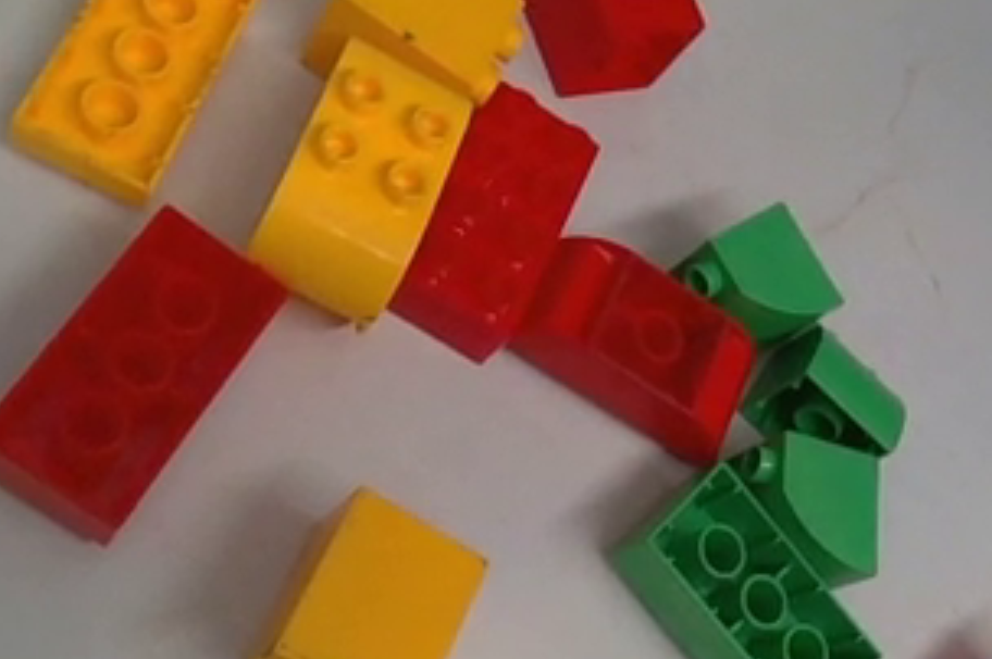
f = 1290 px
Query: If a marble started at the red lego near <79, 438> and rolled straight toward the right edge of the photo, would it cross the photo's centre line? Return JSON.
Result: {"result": "yes"}
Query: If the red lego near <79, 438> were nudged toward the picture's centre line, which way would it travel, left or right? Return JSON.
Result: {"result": "right"}
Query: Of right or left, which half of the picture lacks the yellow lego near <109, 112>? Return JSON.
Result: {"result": "right"}
